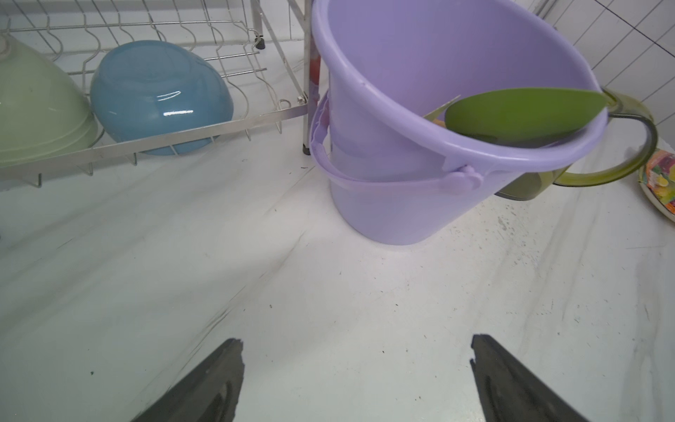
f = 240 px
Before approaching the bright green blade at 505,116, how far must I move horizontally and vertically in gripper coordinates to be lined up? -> 10.3 centimeters right, 7.0 centimeters up
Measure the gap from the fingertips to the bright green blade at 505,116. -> 16.1 centimeters
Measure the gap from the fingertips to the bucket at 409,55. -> 25.1 centimeters
